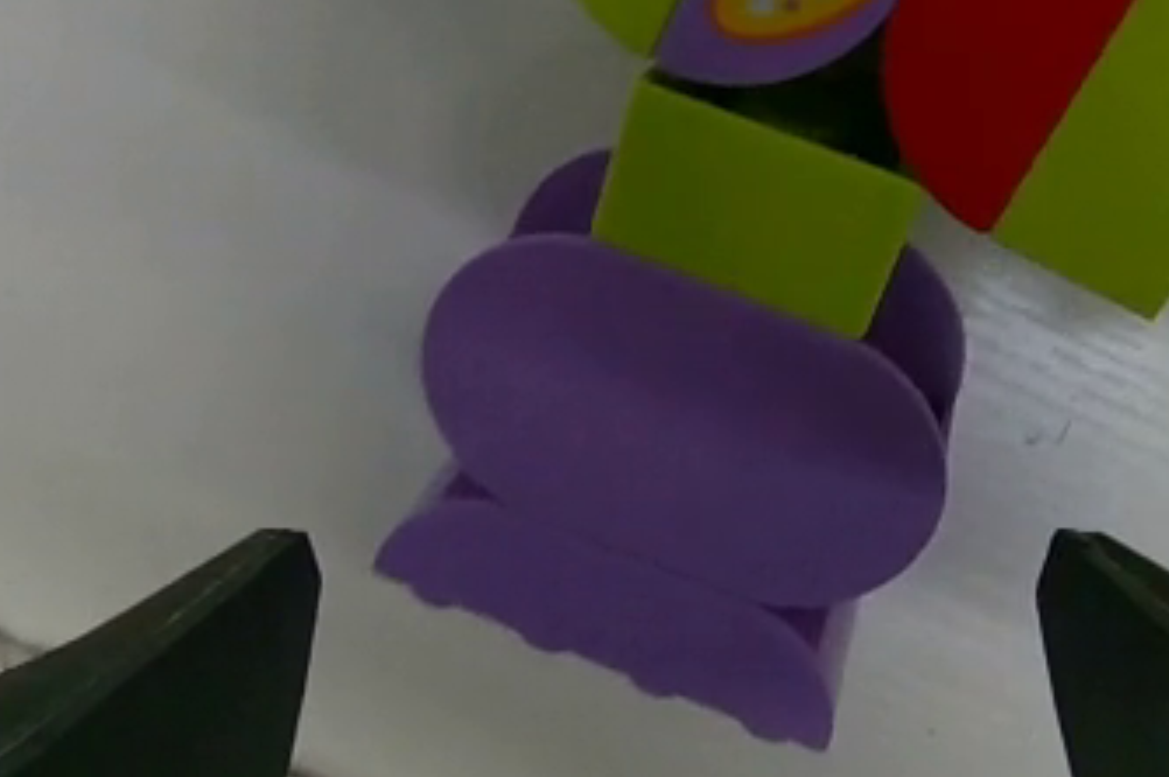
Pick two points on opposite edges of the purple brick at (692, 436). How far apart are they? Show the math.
Real size: about 6.2 cm
Opposite edges: (426, 328), (932, 534)
Apparent size = sqrt((932 - 426)^2 + (534 - 328)^2) = 546 px
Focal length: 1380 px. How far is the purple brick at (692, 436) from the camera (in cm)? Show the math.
Distance = focal length * real size / apparent size = 1380 * 6.2 / 546 = 15.7 cm
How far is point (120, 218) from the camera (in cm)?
19.8
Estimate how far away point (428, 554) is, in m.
0.176
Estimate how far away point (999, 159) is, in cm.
13.3
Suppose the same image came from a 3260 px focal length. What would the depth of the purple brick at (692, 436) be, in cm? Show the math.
Distance = focal length * real size / apparent size = 3260 * 6.2 / 546 = 37.0 cm
